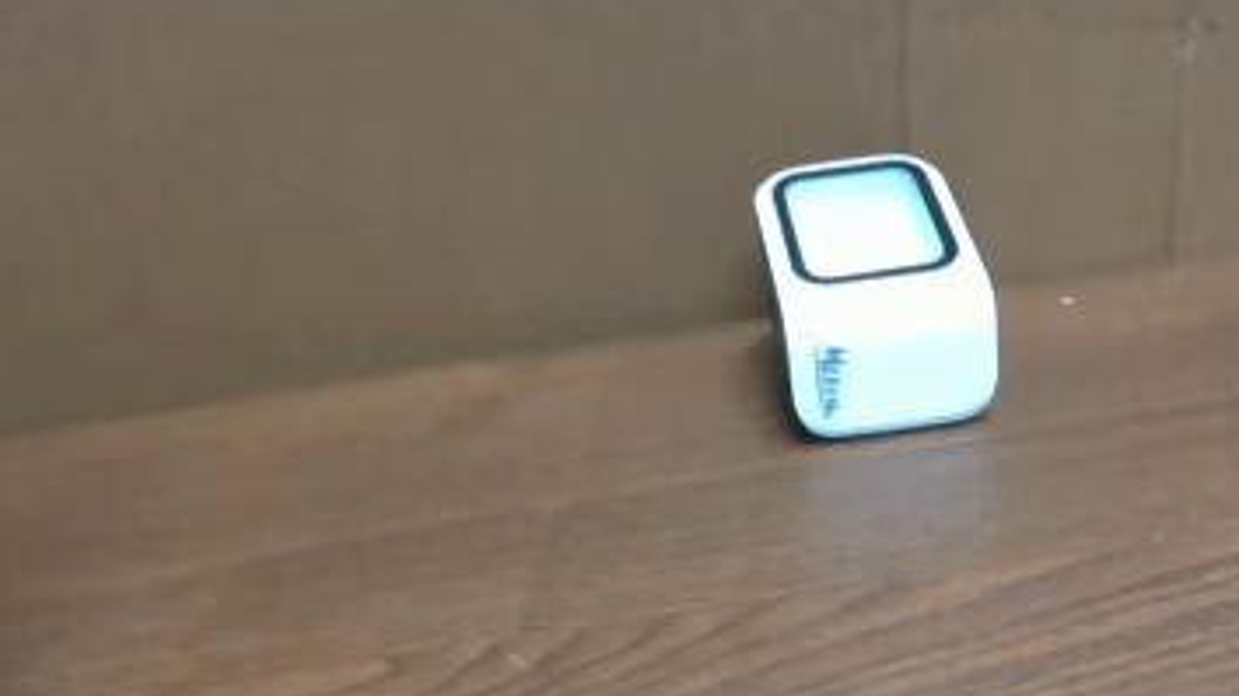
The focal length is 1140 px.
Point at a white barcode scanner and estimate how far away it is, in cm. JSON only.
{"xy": [887, 309], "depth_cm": 47.0}
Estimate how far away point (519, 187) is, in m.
0.593
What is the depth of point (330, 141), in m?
0.578
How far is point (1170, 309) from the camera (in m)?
0.558
